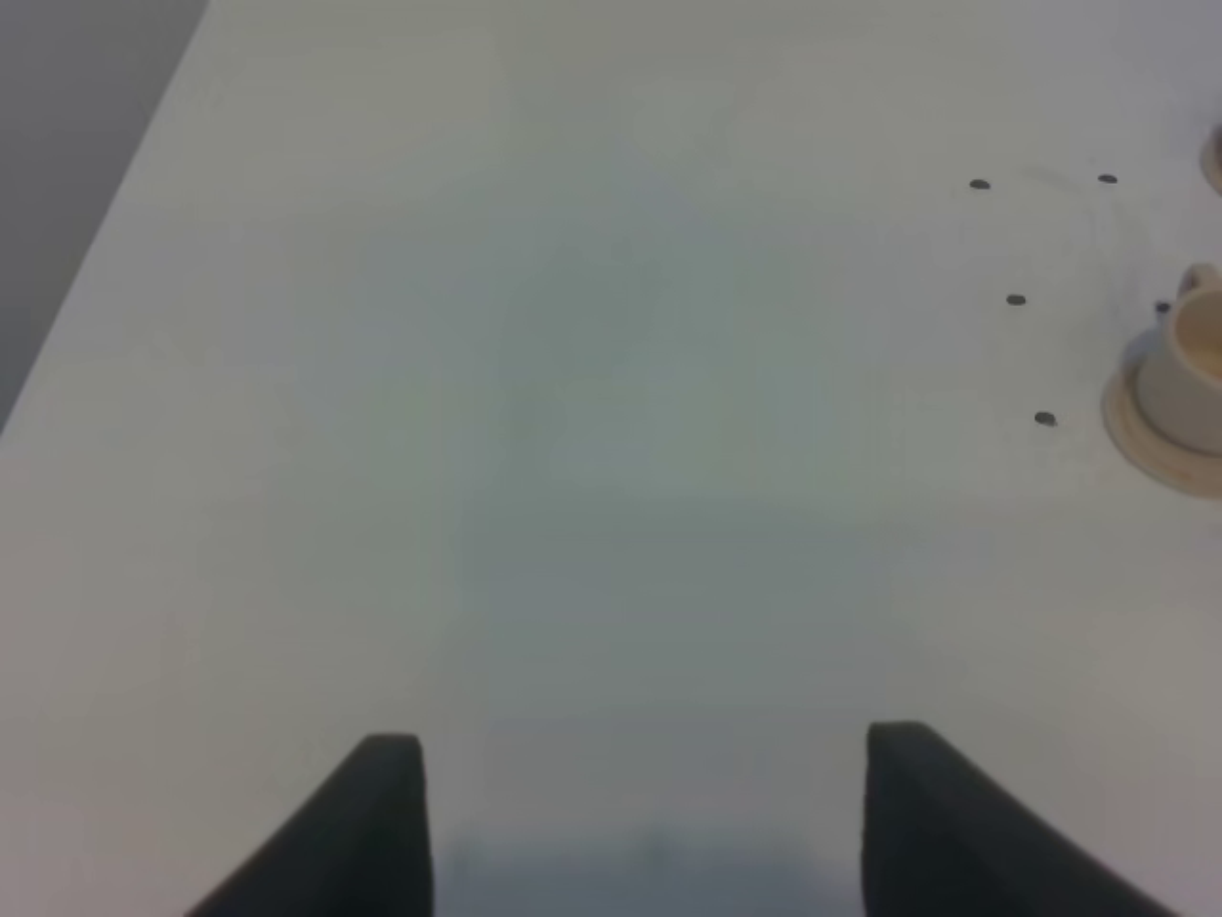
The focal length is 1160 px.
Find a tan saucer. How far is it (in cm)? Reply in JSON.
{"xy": [1194, 472], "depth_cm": 39.4}
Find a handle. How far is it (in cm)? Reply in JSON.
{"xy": [1194, 272], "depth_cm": 45.7}
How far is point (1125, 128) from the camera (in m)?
0.507
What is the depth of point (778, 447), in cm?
40.1
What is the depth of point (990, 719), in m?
0.338
